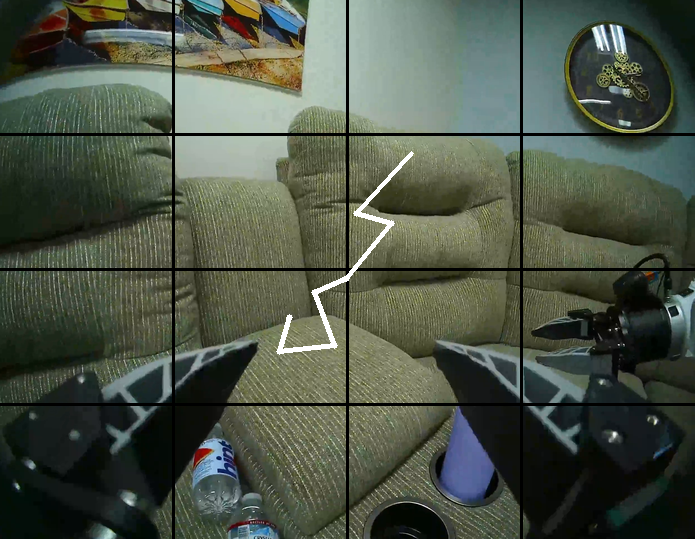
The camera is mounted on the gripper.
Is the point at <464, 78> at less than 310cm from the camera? Yep
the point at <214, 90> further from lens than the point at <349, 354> Yep
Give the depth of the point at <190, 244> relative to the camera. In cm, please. About 48.7cm
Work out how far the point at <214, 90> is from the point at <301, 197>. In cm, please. About 45.4cm
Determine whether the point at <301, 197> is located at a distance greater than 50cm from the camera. Yep
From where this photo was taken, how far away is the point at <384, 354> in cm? About 48.5cm
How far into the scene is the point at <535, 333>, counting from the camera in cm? About 36.6cm
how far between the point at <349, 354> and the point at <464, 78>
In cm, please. About 174.1cm
